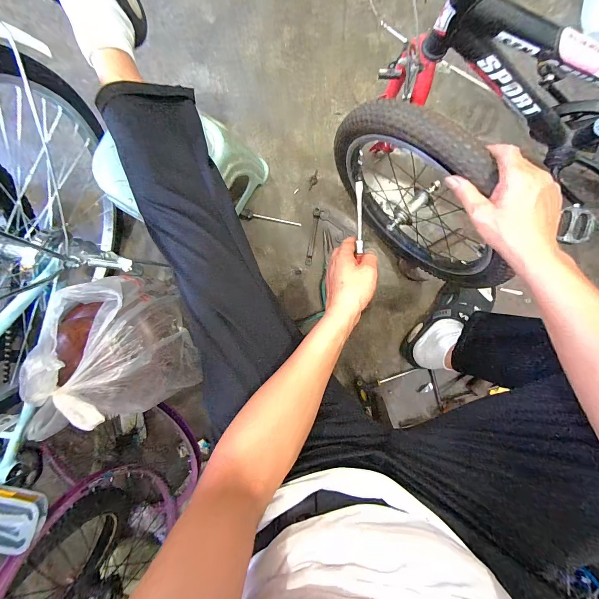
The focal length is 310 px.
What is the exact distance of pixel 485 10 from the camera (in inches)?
15.09

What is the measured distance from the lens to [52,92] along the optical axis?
43.8 centimetres

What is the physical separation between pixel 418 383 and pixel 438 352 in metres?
0.165

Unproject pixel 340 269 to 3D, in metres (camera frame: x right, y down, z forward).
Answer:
(0.057, -0.044, 0.432)

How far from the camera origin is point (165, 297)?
1.952ft

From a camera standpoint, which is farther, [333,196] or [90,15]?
[333,196]

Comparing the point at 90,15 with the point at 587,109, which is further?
the point at 587,109

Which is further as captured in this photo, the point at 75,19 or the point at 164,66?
the point at 164,66

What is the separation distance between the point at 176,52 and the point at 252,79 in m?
0.198

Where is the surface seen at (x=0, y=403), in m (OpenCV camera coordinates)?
(-0.502, 0.173, 0.500)

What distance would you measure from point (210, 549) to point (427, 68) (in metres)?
0.671

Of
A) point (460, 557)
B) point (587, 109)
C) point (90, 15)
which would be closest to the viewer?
point (460, 557)

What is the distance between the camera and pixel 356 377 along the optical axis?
791mm

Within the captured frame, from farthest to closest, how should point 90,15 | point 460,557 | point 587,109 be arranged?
point 587,109 > point 90,15 > point 460,557

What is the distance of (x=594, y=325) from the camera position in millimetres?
295

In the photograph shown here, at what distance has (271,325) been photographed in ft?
1.543

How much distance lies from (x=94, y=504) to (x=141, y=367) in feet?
1.080

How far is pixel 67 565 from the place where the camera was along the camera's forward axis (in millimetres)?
557

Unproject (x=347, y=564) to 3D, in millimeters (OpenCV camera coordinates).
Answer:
(42, 235, 285)

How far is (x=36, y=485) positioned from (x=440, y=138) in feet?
3.553

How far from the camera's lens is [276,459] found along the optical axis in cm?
35.8

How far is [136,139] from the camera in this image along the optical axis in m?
0.448

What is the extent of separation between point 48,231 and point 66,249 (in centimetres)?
3.8
